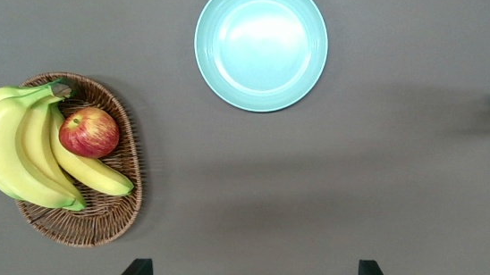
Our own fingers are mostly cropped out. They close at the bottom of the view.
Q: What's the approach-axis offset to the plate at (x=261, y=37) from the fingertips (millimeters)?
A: Roughly 382mm.
